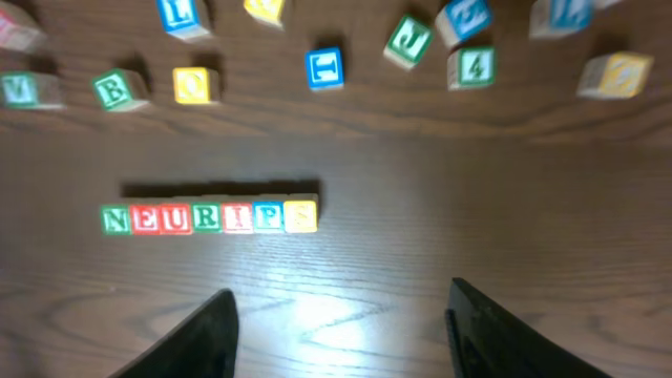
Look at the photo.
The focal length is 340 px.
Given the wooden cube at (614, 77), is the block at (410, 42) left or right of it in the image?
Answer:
Left.
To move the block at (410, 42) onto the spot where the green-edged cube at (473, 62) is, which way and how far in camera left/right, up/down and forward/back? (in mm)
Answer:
53 mm right; 16 mm down; 1 mm forward.
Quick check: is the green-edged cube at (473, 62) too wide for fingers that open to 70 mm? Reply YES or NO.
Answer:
NO.
